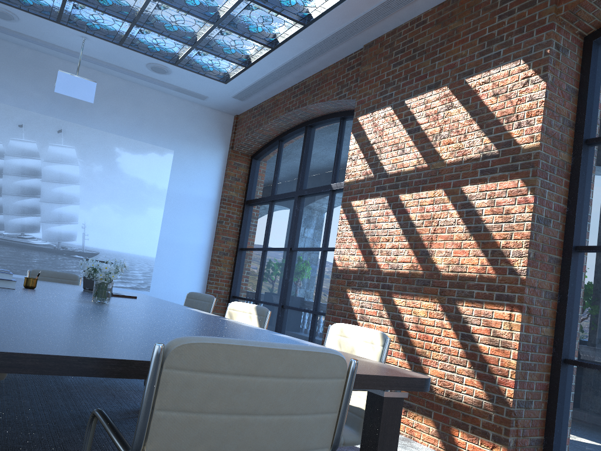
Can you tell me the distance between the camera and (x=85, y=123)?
7919 mm

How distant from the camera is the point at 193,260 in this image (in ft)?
28.8

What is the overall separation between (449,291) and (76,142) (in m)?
6.15

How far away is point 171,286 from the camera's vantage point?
8.59 m

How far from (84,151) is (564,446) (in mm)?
7254

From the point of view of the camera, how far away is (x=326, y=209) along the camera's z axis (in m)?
6.98

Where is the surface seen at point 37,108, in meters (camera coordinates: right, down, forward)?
(-3.83, -2.01, 7.59)

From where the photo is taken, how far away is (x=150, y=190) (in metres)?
8.42

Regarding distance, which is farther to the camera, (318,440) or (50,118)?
(50,118)

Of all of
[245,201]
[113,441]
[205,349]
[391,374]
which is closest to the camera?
[205,349]

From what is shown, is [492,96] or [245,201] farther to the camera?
[245,201]

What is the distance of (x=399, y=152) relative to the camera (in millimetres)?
5120

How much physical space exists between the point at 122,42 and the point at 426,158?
4521 mm

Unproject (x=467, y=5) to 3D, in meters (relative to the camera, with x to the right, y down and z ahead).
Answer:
(1.50, -2.16, 4.67)

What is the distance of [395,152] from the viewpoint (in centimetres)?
518

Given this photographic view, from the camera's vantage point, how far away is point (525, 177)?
12.6 feet

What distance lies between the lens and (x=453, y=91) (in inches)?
182

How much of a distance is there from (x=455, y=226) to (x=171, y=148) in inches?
223

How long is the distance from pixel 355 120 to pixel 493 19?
1.86m

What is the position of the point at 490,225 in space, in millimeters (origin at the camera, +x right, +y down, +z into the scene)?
(1472, -163, 4021)

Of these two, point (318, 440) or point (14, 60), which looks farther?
point (14, 60)

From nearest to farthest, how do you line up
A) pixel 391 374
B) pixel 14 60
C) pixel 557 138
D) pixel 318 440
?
1. pixel 318 440
2. pixel 391 374
3. pixel 557 138
4. pixel 14 60

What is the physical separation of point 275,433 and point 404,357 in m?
3.47
